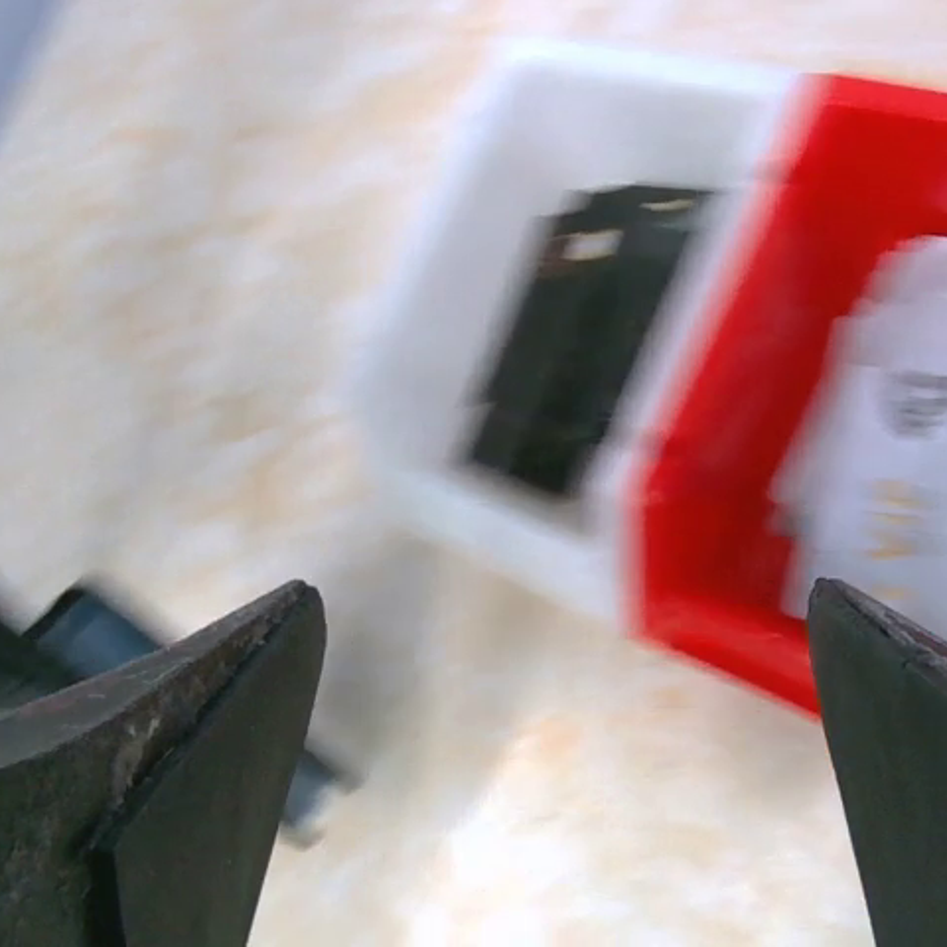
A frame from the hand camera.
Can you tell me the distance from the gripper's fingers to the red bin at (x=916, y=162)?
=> 191 mm
